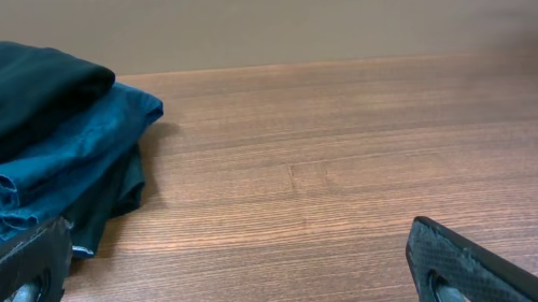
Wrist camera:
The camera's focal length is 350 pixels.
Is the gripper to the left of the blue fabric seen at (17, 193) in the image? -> Nope
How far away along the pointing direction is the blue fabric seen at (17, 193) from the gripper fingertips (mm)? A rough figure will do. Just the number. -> 114
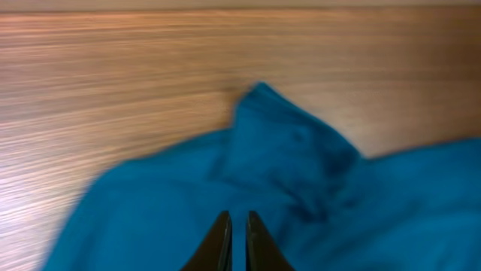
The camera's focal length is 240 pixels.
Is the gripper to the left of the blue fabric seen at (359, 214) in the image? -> Yep
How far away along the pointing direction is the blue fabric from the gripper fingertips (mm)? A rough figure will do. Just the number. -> 152
